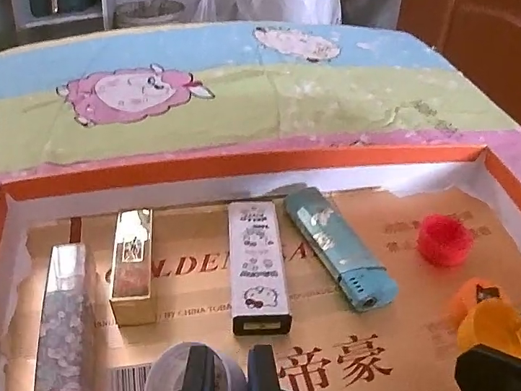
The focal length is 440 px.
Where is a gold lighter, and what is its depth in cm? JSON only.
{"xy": [132, 267], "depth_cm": 19.3}
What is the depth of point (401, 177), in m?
0.260
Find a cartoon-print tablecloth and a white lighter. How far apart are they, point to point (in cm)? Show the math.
Cartoon-print tablecloth: pixel (166, 87), depth ≈ 35.9 cm
White lighter: pixel (257, 267), depth ≈ 20.1 cm
Offset across the image ≈ 15.9 cm
Depth offset = 35.9 − 20.1 = 15.8 cm
Straight-line distance = √(offset across the image² + depth offset²) = √(15.9² + 15.8²) = 22.4 cm
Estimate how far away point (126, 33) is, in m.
0.464
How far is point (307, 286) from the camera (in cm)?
20.8
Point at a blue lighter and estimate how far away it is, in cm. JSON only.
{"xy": [338, 256], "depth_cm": 20.7}
